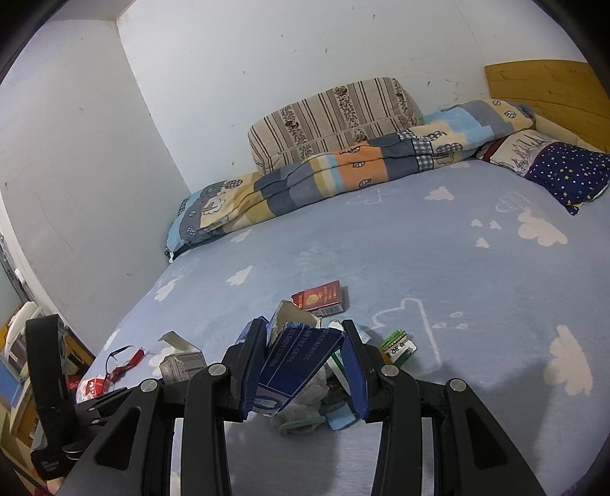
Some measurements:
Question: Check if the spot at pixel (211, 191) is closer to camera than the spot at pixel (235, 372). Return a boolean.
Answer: false

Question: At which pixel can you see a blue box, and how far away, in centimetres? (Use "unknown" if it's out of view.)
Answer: (297, 367), 10.9 centimetres

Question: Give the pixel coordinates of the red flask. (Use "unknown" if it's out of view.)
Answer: unknown

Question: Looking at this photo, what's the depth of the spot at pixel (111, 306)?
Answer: approximately 70.3 centimetres

